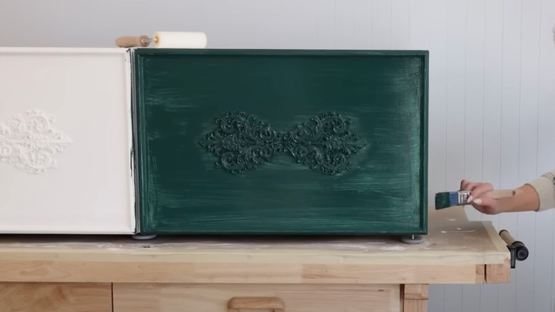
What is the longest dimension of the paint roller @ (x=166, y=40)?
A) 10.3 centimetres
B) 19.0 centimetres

B

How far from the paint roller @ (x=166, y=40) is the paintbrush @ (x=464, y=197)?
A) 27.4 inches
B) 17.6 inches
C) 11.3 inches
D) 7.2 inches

A

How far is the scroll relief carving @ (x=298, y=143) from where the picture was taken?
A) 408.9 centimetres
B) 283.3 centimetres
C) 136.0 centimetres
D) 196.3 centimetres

D

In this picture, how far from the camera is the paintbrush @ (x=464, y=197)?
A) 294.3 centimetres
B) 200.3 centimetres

B

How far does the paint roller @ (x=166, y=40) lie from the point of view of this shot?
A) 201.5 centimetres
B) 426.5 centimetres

A

